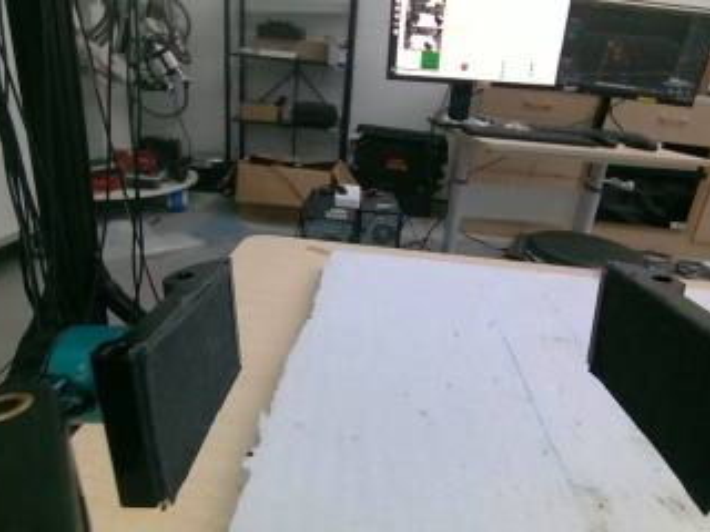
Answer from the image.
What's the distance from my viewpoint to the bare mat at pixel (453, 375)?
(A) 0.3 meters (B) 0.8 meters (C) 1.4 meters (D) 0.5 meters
A
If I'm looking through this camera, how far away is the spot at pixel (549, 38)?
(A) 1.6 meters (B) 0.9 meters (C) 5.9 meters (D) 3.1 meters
A
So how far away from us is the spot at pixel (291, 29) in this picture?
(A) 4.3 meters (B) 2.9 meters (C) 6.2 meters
B
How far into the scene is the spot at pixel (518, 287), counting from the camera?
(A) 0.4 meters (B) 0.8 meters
A
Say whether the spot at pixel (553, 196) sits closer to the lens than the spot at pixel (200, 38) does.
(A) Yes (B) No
A
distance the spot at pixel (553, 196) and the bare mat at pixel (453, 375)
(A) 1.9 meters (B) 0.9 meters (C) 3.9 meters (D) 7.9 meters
A
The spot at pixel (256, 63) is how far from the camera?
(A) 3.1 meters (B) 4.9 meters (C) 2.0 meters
A
